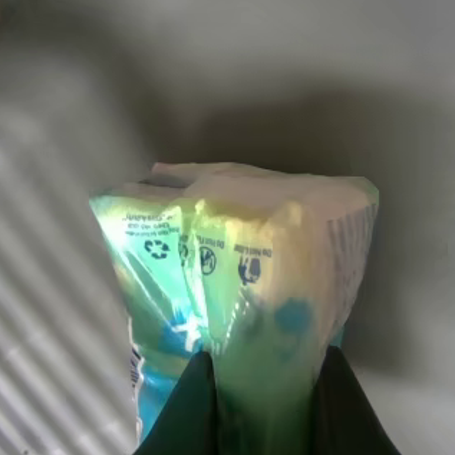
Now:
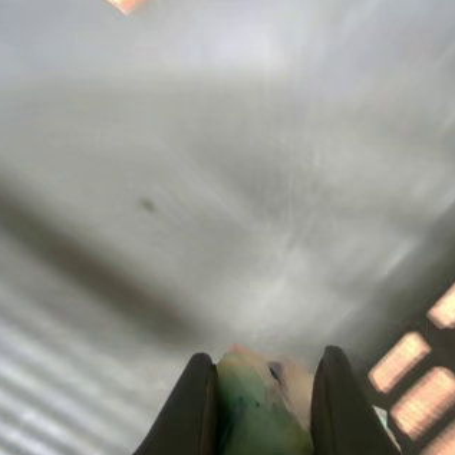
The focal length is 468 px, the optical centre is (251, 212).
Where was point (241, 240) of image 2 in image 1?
out of view
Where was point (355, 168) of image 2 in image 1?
out of view
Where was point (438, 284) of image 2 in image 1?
out of view
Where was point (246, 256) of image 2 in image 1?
out of view
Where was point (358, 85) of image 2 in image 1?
out of view
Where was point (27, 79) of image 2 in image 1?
[373, 44]
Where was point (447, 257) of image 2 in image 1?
out of view
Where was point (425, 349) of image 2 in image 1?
out of view
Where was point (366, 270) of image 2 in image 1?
out of view
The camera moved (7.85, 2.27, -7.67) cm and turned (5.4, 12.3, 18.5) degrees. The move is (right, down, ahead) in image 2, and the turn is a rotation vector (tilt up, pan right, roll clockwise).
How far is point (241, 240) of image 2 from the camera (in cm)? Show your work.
Same point in image 1: out of view, so can't triangulate
Estimated depth ≈ 19.7 cm
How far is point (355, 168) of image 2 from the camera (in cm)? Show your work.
Same point in image 1: out of view, so can't triangulate
Estimated depth ≈ 19.2 cm
